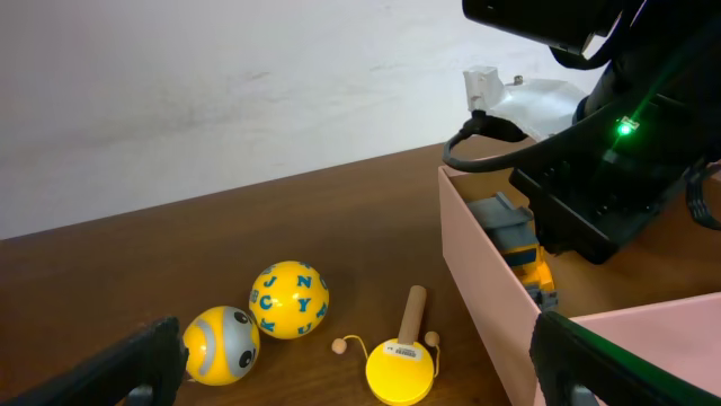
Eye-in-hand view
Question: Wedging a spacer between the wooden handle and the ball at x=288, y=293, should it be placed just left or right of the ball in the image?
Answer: right

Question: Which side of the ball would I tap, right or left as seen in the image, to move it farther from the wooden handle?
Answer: right

